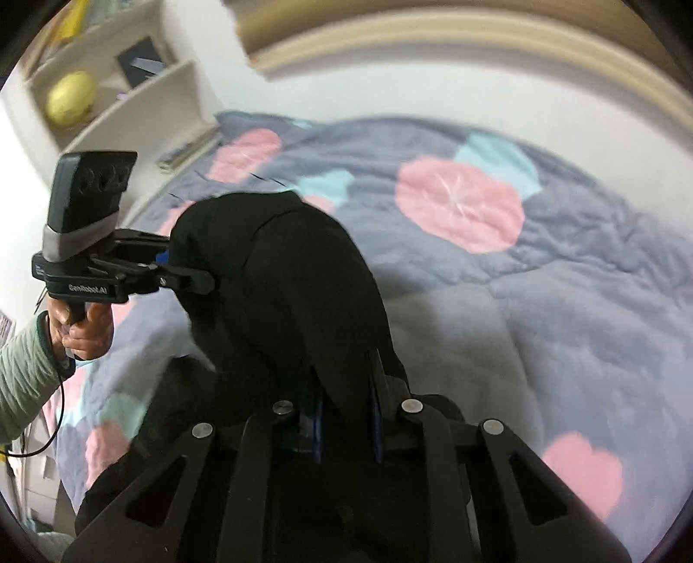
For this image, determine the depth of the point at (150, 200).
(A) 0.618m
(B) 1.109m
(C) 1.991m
(A)
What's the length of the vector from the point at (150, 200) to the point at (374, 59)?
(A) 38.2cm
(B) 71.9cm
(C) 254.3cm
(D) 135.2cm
(B)
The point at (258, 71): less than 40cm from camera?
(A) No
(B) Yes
(A)
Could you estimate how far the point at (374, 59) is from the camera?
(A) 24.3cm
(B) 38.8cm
(B)
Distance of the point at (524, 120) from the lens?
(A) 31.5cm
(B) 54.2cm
(A)
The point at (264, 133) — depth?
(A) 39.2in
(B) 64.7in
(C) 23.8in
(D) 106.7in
(C)
